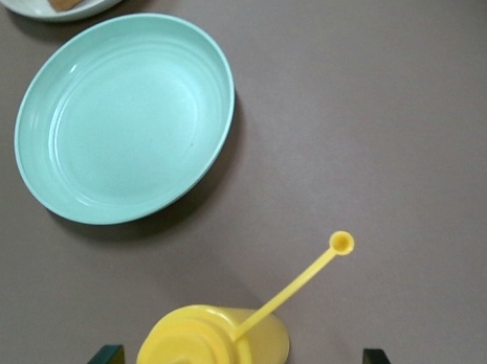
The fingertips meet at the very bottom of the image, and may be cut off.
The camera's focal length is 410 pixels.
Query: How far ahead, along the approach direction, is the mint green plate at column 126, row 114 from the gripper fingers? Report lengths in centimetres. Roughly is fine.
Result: Approx. 22 centimetres.
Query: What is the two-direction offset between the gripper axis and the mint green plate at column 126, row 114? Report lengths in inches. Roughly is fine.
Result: Move the gripper 5 inches left and 5 inches up.
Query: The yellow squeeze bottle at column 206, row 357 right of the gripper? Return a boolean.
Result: false
